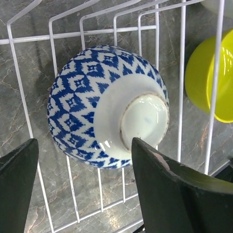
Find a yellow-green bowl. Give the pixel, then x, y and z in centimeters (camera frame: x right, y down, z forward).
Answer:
(227, 73), at (15.0, -5.9, 30.8)

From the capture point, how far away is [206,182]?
0.256ft

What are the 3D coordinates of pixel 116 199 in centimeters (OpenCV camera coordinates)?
(-0.1, 11.0, 28.0)

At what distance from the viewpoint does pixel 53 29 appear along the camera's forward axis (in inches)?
7.29

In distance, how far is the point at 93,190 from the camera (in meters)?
0.255

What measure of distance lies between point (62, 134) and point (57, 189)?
10.0cm

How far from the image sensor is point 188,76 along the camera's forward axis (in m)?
0.270

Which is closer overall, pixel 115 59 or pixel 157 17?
pixel 115 59

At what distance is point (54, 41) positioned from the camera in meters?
0.189

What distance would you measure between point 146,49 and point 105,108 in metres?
0.130

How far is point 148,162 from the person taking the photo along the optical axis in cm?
11.1

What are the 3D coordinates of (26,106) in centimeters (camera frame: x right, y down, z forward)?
(-8.4, -0.9, 18.8)

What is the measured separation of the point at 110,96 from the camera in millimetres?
148

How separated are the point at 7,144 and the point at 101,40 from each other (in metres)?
0.140

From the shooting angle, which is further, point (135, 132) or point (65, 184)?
point (65, 184)

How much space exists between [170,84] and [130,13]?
4.04 inches

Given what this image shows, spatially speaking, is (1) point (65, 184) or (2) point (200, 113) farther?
(2) point (200, 113)

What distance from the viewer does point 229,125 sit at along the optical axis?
1.235 ft
